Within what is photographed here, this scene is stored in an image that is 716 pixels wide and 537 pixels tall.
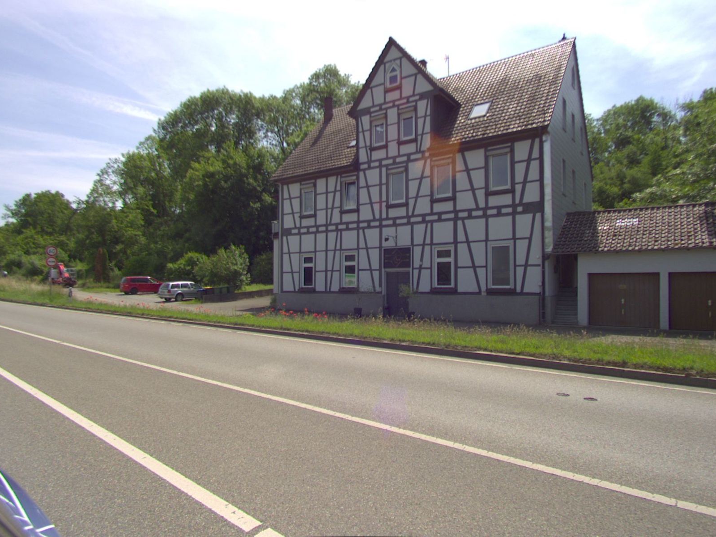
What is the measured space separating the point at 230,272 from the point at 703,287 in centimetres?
2961

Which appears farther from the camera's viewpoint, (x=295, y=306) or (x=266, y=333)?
(x=295, y=306)

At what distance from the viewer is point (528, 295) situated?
19.2 m

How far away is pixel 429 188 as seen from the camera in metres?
22.2

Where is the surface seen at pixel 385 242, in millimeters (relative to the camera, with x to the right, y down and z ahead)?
(1447, -1323, 23611)

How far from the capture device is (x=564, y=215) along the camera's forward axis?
69.5ft

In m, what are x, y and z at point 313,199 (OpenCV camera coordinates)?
(-2.63, -4.04, 26.77)

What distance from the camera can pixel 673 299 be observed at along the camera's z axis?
1652cm

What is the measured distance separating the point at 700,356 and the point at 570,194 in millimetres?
17521

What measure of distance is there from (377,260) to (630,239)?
38.1 ft

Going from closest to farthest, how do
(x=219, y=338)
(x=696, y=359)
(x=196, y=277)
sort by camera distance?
(x=696, y=359) → (x=219, y=338) → (x=196, y=277)

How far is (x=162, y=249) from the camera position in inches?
2907

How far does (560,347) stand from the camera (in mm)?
7823

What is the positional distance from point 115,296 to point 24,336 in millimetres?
34722

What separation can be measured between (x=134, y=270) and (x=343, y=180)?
1478 inches

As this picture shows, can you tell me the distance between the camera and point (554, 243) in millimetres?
18907

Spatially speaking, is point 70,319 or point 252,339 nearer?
point 252,339

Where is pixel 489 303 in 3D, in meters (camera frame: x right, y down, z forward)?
(5.94, 1.51, 20.03)

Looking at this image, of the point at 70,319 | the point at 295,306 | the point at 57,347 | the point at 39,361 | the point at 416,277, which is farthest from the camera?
the point at 295,306

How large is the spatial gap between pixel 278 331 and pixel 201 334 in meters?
2.25

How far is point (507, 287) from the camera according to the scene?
19.7 m

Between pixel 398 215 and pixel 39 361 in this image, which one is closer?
pixel 39 361

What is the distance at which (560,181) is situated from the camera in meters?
20.4
